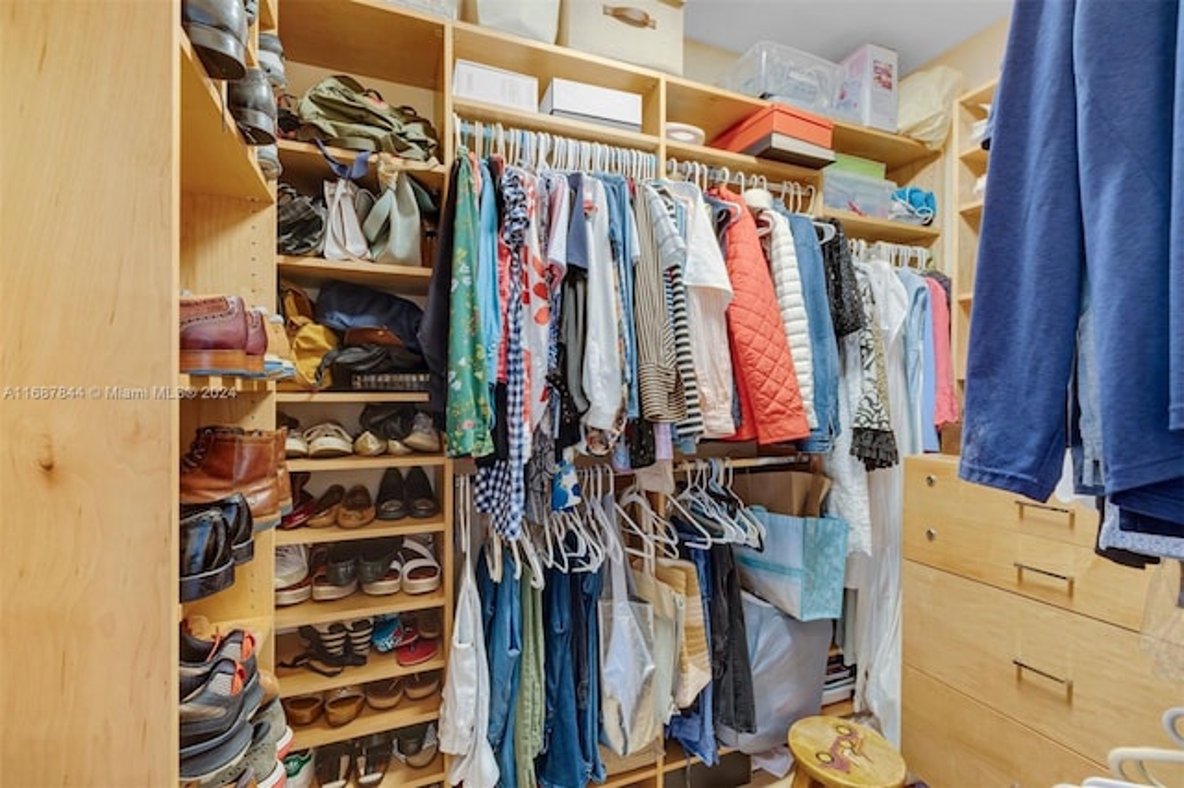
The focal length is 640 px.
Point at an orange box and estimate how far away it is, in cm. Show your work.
Position in the image: (777, 124)
Endpoints: (711, 143), (833, 123)
Size in the image = √((833 − 711)² + (143 − 123)²) = 124 px
Actual size ≈ 41.7 cm
Depth = focal length × actual size / size in the image = 640 × 41.7 / 124 = 215.2 cm
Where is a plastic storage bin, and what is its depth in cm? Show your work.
Position in the image: (785, 76)
Endpoints: (731, 67), (837, 86)
Size in the image = √((837 − 731)² + (86 − 67)²) = 108 px
Actual size ≈ 37.7 cm
Depth = focal length × actual size / size in the image = 640 × 37.7 / 108 = 223.4 cm
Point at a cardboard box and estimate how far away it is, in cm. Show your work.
Position in the image: (592, 104)
Endpoints: (544, 95), (641, 113)
Size in the image = √((641 − 544)² + (113 − 95)²) = 99 px
Actual size ≈ 30.0 cm
Depth = focal length × actual size / size in the image = 640 × 30.0 / 99 = 193.9 cm
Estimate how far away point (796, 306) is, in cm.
190.6
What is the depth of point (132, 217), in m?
0.892
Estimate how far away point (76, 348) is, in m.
0.890
